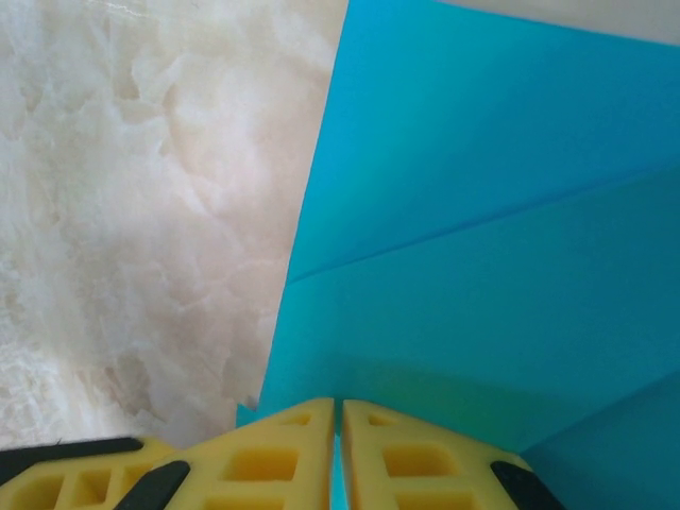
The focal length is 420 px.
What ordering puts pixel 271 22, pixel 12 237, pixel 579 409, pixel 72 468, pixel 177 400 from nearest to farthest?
pixel 579 409
pixel 271 22
pixel 72 468
pixel 177 400
pixel 12 237

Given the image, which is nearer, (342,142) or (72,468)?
(342,142)

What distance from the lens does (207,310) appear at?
0.388ft

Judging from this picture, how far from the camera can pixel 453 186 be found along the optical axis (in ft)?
0.218

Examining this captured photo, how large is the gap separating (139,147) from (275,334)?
7.0cm

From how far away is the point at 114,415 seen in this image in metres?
0.181

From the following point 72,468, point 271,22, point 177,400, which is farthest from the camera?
point 177,400

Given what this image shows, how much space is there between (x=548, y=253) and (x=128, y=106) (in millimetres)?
118

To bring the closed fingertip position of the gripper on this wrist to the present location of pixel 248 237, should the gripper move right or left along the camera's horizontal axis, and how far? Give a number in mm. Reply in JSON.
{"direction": "left", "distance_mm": 23}

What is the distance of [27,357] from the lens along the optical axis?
247mm

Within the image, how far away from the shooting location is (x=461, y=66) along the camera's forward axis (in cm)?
6.2

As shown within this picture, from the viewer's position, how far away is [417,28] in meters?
0.065

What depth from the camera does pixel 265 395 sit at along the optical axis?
0.108 meters

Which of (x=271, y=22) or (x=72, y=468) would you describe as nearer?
(x=271, y=22)

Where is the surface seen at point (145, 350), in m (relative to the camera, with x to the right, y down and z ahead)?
(-0.070, 0.032, 0.148)

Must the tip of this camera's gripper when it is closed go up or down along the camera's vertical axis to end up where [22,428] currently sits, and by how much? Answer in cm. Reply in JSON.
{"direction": "down", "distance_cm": 8.5}

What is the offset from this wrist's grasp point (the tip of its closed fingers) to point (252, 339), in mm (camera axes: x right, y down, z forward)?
(-23, -15, 15)

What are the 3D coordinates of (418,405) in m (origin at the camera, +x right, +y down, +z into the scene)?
(0.015, 0.028, 0.080)

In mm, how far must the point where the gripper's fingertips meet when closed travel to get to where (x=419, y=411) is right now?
21

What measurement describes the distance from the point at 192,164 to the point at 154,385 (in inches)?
3.40

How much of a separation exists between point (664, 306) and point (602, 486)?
0.098 ft

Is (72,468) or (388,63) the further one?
(72,468)

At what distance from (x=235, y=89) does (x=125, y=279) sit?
86 mm

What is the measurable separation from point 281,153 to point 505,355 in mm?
59

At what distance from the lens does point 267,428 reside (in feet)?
0.243

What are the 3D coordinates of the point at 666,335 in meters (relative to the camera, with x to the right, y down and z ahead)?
(0.043, 0.010, 0.054)

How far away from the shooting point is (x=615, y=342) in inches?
2.27
